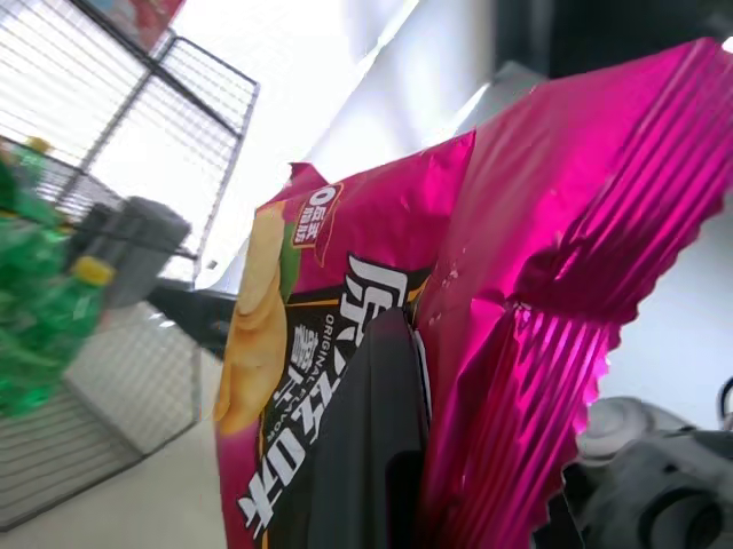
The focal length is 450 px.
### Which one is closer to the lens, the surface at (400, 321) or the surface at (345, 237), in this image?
The surface at (400, 321)

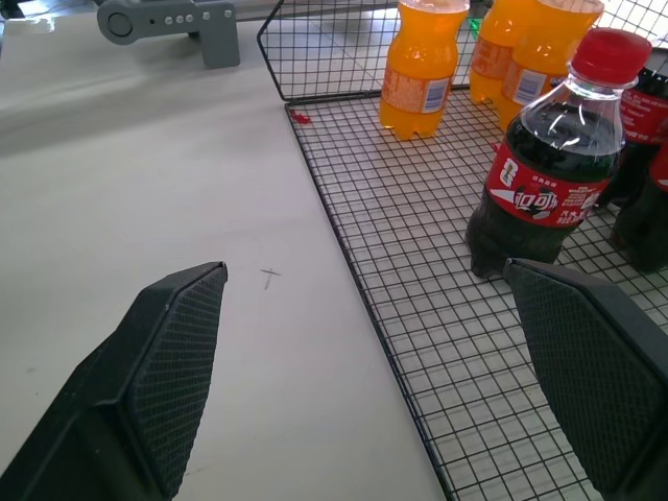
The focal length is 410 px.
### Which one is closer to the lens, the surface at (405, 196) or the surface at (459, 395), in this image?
The surface at (459, 395)

